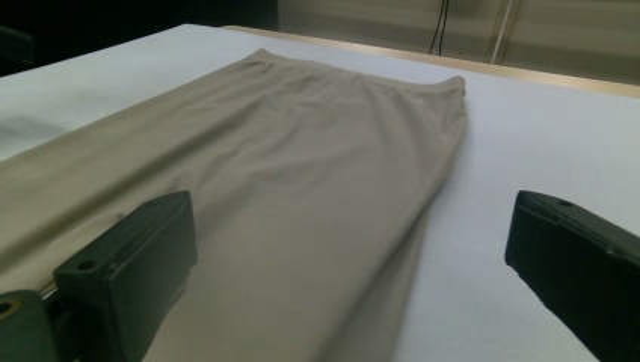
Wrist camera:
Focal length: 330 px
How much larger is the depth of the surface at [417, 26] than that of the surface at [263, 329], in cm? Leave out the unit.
124.8
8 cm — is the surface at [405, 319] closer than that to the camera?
no
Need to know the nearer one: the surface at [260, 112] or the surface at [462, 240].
surface at [462, 240]
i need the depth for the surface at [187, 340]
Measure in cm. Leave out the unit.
14.5
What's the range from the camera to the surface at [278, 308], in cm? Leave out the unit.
15.6
